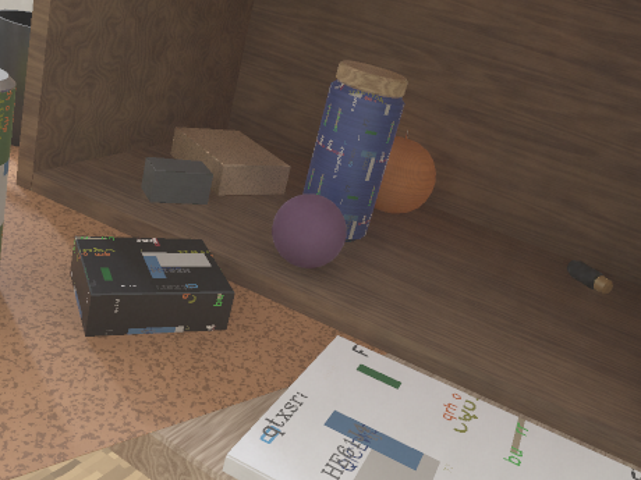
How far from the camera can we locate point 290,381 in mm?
402

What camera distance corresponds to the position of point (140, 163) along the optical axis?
628 millimetres

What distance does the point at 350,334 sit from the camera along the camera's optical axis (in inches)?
18.37

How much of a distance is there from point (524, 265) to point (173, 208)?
33.4 centimetres

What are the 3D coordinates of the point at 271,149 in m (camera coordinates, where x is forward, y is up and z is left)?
(0.776, 0.107, 0.058)

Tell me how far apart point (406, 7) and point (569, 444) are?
0.47 meters

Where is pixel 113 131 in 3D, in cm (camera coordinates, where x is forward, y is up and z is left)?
(61.8, 10.2, 19.3)

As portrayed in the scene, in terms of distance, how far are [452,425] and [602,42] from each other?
42.2 centimetres

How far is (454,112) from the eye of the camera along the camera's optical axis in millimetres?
690

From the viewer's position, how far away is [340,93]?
0.52 m

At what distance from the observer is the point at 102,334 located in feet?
1.30

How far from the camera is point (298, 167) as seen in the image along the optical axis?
0.74 metres

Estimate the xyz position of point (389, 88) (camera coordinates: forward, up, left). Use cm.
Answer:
(51.7, 12.1, -5.5)

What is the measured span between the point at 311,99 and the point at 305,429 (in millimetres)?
479

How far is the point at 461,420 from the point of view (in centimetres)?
39.0

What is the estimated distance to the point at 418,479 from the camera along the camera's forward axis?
0.34m
